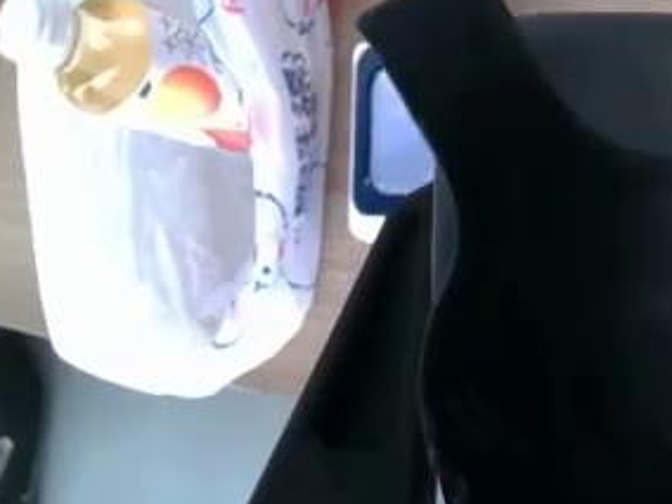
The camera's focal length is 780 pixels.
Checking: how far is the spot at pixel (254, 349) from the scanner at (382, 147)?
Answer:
16.2 cm
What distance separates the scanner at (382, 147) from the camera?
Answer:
41.1 cm
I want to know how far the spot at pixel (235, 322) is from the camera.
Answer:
46.7 cm
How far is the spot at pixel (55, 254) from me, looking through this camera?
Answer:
52.4 cm
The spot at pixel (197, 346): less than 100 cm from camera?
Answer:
yes
